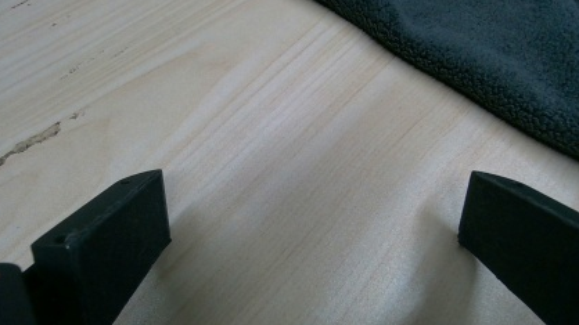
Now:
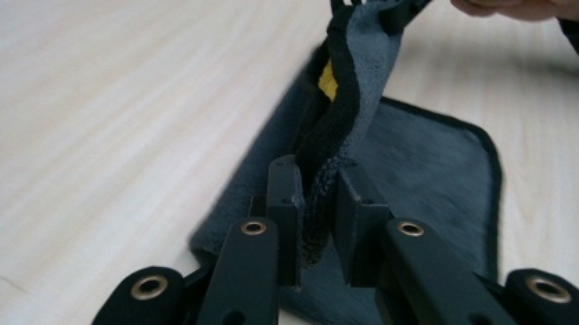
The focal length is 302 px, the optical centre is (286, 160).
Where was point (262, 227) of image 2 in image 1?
on the gripper
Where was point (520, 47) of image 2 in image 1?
out of view
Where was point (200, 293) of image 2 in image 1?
on the gripper
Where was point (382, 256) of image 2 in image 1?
on the gripper
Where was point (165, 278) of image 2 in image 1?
on the gripper
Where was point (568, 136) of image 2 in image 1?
out of view
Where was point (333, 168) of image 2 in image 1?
moved
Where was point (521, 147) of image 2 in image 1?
out of view
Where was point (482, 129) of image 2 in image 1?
out of view
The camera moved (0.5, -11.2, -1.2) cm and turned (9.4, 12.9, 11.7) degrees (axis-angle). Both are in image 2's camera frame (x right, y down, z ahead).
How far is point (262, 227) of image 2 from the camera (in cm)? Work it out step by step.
In image 1: it moves with the camera, so can't triangulate
Depth by eye ≈ 7.3 cm
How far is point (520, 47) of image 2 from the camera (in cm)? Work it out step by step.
In image 1: out of view, so can't triangulate
Depth by eye ≈ 34.1 cm
